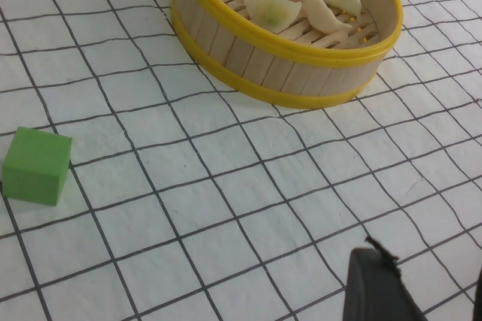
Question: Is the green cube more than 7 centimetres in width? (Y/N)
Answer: N.

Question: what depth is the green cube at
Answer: 34.1 centimetres.

